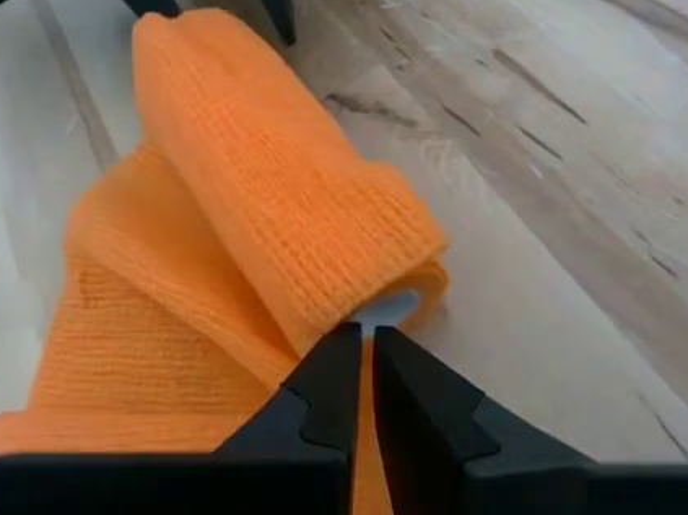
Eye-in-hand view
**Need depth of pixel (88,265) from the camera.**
5.4 inches

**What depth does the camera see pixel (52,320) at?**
5.9 inches

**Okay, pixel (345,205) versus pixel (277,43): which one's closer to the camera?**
pixel (345,205)

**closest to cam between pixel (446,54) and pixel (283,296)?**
pixel (283,296)

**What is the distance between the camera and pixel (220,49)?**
5.0 inches

